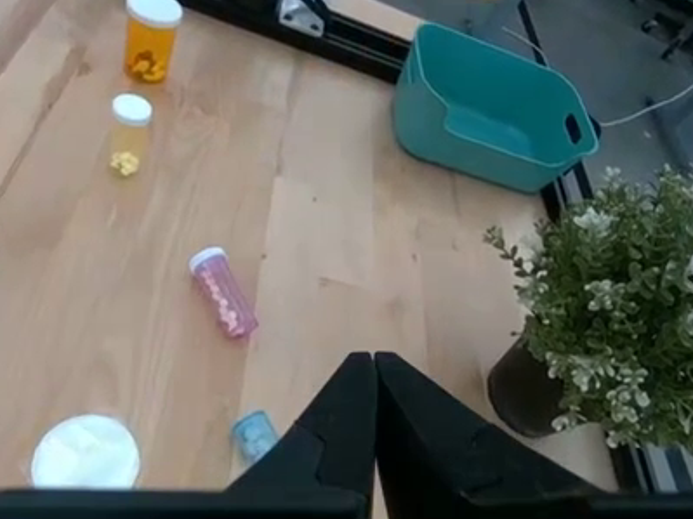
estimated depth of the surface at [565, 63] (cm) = 307.5
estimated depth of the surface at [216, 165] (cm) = 47.1
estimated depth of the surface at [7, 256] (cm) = 35.0
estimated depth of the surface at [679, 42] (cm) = 356.5
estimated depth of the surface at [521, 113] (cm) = 68.0
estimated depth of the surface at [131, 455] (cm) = 24.8
